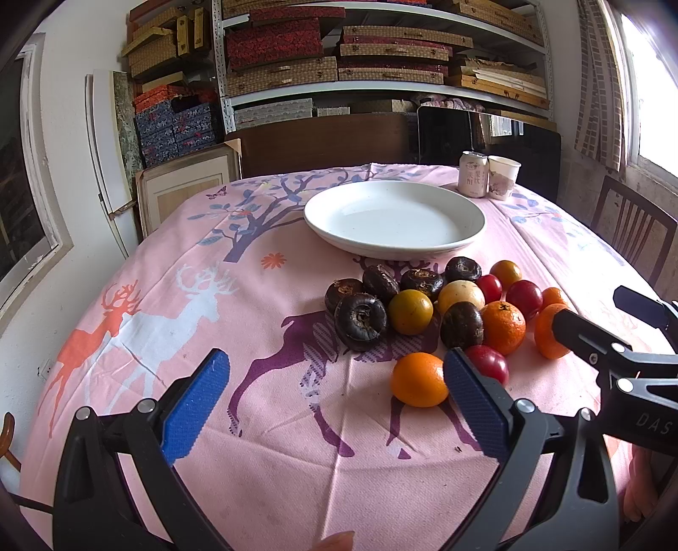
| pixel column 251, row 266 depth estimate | 31 cm |
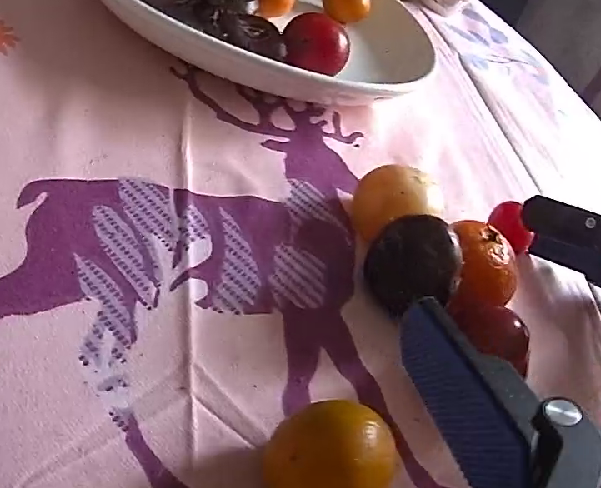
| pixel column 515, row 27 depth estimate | 158 cm |
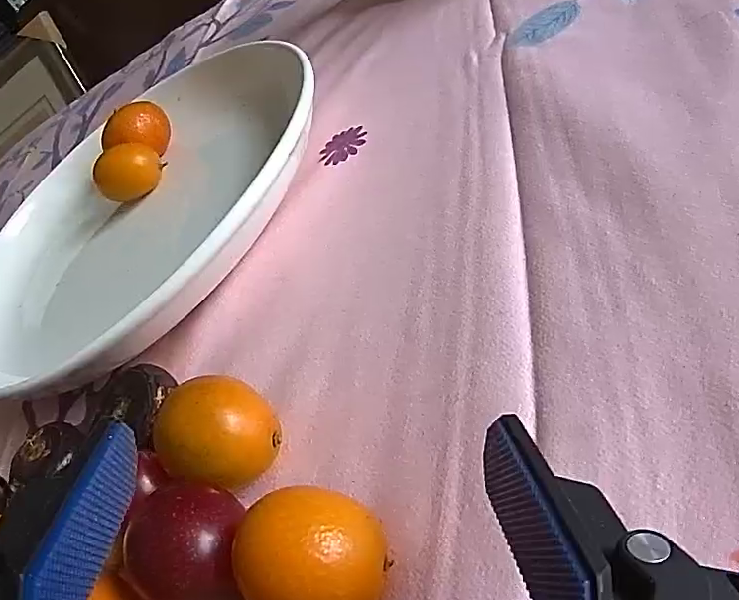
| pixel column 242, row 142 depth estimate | 33 cm |
